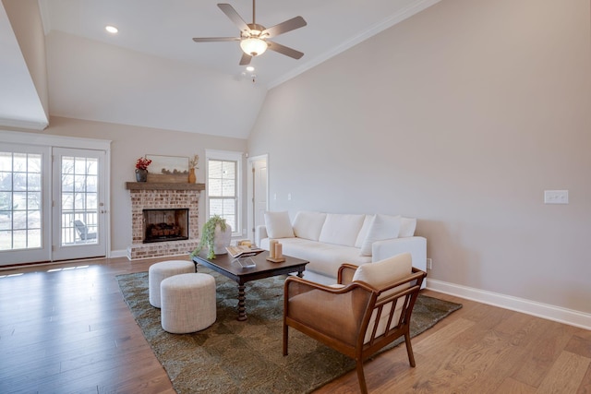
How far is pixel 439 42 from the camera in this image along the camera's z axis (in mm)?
3570

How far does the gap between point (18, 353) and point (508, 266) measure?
445 centimetres

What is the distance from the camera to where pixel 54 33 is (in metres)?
4.24

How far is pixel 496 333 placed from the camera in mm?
2514

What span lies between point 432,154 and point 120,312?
3.99 m

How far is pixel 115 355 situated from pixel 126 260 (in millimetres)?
3661

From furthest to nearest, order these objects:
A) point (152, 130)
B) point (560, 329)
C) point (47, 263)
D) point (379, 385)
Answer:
point (152, 130) → point (47, 263) → point (560, 329) → point (379, 385)

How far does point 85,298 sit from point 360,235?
347cm

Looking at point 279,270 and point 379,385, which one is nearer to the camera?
point 379,385

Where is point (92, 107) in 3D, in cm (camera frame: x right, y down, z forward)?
(-372, -165, 534)

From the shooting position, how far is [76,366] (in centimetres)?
203

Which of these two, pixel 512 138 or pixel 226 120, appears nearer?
pixel 512 138

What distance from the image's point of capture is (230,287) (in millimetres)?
3742

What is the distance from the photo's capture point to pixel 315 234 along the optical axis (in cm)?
477

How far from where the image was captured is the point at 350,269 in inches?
96.7

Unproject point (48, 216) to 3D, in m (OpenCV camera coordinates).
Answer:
(-4.32, 0.34, 5.09)

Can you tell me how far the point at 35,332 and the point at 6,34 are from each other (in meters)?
2.41

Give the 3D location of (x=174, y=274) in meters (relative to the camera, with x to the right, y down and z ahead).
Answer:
(-1.29, 0.82, 3.08)

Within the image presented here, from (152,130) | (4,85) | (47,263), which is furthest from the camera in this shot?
(152,130)

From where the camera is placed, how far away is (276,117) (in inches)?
254

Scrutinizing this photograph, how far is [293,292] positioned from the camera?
2139 millimetres

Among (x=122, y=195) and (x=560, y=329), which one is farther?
(x=122, y=195)

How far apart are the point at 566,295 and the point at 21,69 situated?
5532mm
